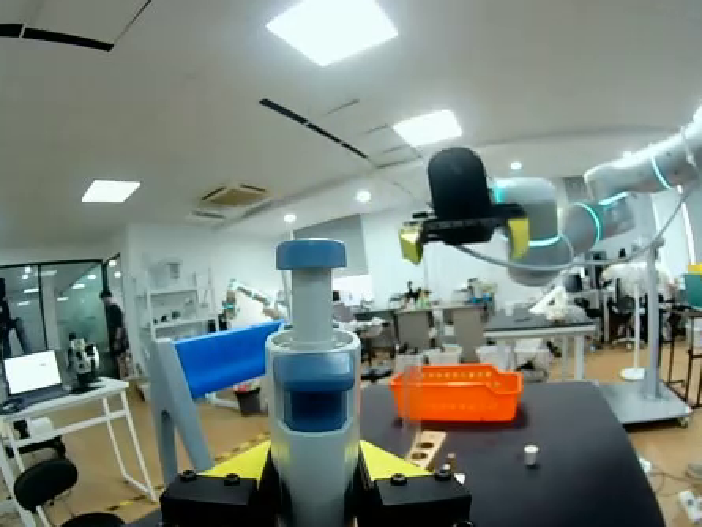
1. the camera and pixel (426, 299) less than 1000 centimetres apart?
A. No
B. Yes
B
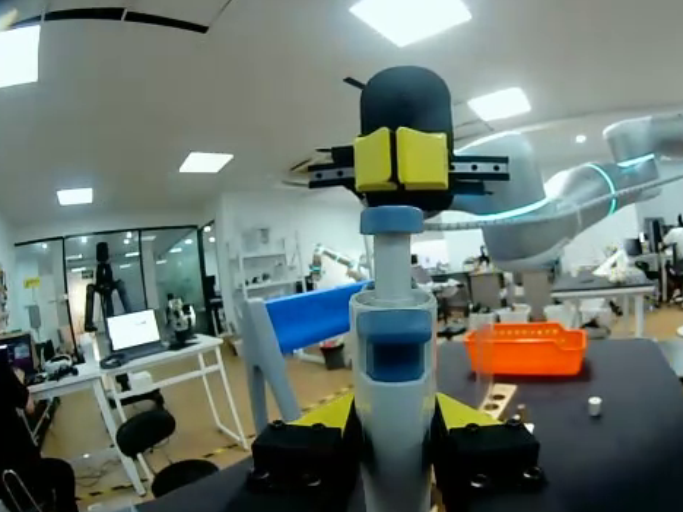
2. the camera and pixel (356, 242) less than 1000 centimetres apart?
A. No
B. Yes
B
